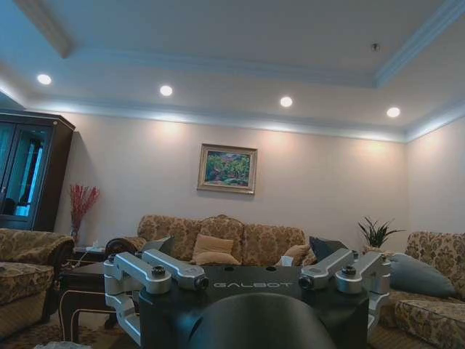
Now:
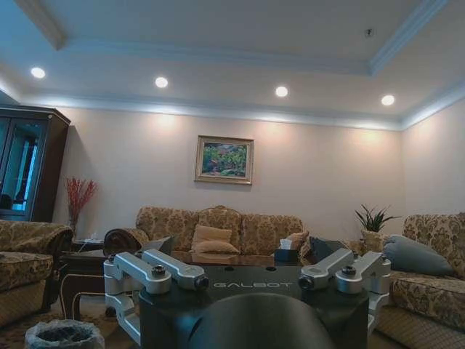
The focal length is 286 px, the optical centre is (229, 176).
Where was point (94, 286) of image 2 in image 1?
[93, 303]
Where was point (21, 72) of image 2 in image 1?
[27, 78]
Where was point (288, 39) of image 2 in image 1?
[293, 51]
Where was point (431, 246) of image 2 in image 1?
[434, 265]
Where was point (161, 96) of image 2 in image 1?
[166, 104]
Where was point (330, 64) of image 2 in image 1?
[336, 76]
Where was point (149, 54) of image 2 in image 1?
[154, 64]
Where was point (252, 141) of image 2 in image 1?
[256, 150]
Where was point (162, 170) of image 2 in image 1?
[165, 178]
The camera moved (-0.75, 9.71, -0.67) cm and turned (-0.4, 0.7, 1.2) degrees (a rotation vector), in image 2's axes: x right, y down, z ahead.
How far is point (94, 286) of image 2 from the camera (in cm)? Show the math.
Match in image 1: (93, 303)
Lens distortion: small
Corrected for the turn = (93, 303) rotated by (0.4, -0.7, -1.2) degrees = (92, 304)
Parallax in y = 304 - 286 = 18 px
Pixels from centre = 304 - 176 = 128 px
Depth = (focal length * move down - pixels from centre * move ahead) / parallax = (286 * 9.71 - 128 * (-0.67)) / 18 = (2777.06 - (-85.76)) / 18 = 2862.82 / 18 = 159.0 cm
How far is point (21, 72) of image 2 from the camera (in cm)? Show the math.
Match in image 1: (27, 78)
Lens distortion: small
Corrected for the turn = (27, 78) rotated by (0.4, -0.7, -1.2) degrees = (19, 79)
Parallax in y = 79 - 72 = 7 px, too small to triangulate
Estimated depth ~ 359.2 cm
